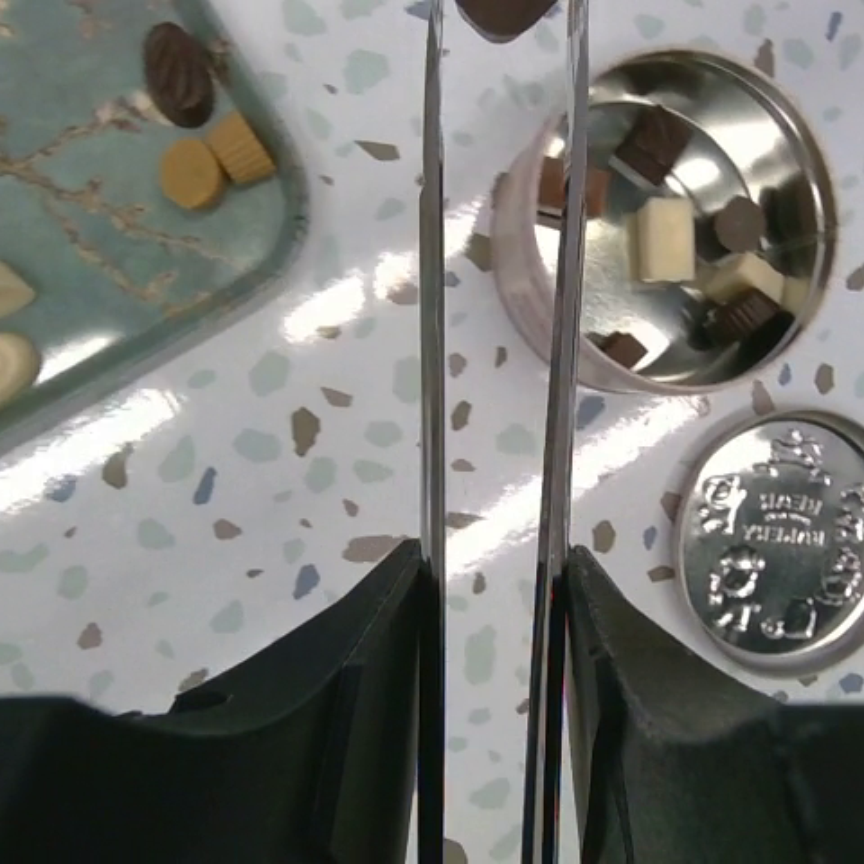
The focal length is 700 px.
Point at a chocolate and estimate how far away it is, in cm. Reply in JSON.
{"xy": [180, 85], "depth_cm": 26.2}
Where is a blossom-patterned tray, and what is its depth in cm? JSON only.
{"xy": [56, 130], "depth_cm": 26.3}
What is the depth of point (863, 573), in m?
0.377
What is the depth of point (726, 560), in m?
0.356
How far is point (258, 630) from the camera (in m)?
0.299
